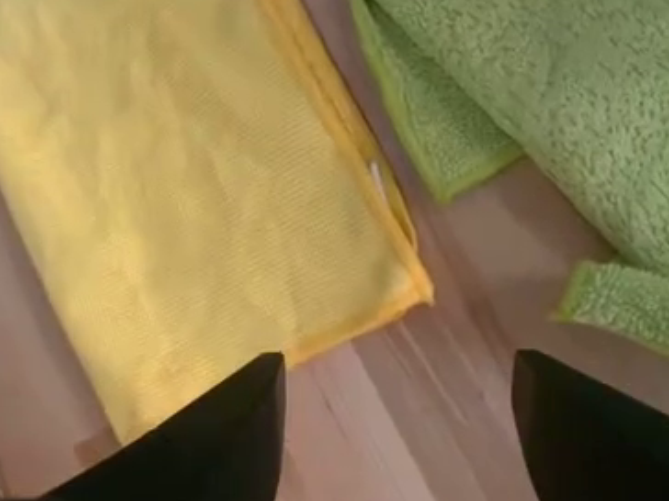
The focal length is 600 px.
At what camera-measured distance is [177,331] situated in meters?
0.241

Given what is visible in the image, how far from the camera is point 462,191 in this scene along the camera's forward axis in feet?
0.709

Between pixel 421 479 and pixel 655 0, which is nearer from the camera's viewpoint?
pixel 655 0

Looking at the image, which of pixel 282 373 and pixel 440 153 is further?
pixel 440 153

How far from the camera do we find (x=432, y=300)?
220 mm

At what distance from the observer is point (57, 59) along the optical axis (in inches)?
9.87

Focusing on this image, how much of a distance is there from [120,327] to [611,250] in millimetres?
193

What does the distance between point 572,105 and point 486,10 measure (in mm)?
44

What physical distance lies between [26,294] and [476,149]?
19.6 centimetres

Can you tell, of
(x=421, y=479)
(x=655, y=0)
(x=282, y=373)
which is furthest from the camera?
(x=421, y=479)

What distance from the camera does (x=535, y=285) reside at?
0.212 m

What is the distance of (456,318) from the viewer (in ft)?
0.715

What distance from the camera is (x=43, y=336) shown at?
0.839ft

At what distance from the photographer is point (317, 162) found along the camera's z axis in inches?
8.96

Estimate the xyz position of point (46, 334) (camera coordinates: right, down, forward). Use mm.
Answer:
(-123, 36, 255)

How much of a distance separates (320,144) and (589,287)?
10.9cm

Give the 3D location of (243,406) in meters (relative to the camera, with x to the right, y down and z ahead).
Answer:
(-0.012, 0.021, 0.080)

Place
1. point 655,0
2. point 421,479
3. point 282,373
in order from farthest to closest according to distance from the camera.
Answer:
point 421,479 → point 655,0 → point 282,373

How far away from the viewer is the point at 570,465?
0.266 feet

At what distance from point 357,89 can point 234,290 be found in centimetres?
9.1

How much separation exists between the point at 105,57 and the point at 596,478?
0.239 metres

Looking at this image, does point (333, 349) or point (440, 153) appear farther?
point (333, 349)

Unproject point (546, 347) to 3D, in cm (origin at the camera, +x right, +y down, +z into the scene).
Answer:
(7.7, 3.5, 21.1)
